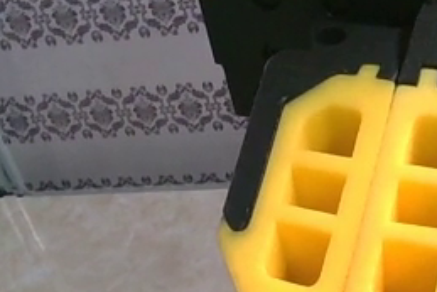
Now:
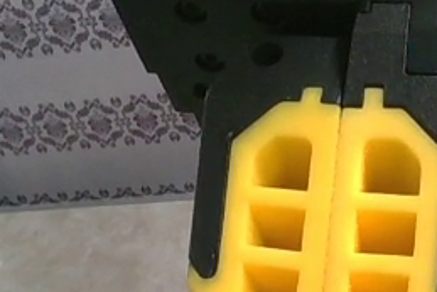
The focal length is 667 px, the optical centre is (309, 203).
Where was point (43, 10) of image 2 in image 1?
out of view
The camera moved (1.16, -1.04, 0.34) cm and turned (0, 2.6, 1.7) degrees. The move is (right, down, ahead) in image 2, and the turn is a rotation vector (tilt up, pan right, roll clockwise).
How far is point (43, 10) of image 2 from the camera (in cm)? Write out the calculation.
In image 1: out of view, so can't triangulate
Estimated depth ≈ 73.3 cm
